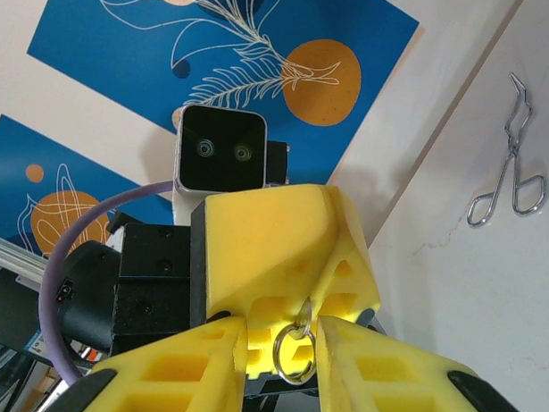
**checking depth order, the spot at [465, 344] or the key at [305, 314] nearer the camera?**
the key at [305, 314]

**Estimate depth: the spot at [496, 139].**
48.9 cm

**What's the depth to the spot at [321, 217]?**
8.2 cm

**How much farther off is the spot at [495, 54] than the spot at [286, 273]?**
52.6 cm

